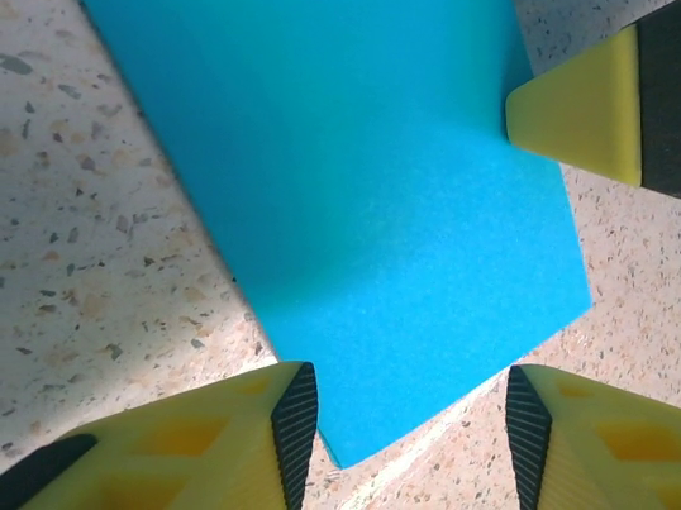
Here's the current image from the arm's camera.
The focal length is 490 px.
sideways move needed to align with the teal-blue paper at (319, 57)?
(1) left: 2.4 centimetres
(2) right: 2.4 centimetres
1
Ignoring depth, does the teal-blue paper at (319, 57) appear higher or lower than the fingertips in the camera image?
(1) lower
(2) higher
2
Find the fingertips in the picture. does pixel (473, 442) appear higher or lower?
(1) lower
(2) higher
1
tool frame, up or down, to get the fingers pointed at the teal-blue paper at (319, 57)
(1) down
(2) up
2
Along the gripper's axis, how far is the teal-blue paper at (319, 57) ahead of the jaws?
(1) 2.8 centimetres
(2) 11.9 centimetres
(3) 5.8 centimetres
3
